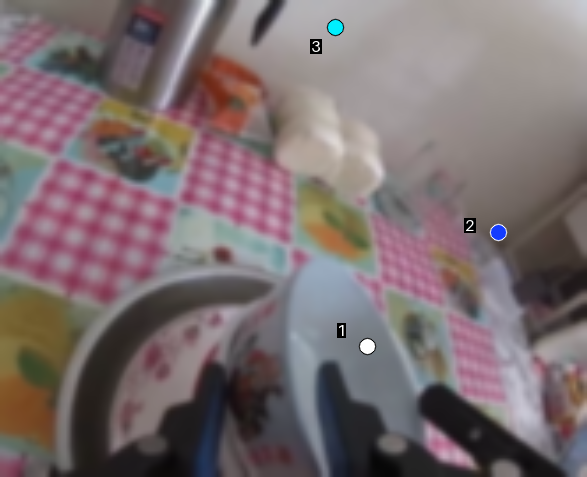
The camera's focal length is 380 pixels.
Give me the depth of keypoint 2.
Estimated at 79.0 centimetres.
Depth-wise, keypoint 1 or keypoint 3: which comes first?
keypoint 1
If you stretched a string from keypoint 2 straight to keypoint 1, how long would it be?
About 74.7 centimetres, straight-line.
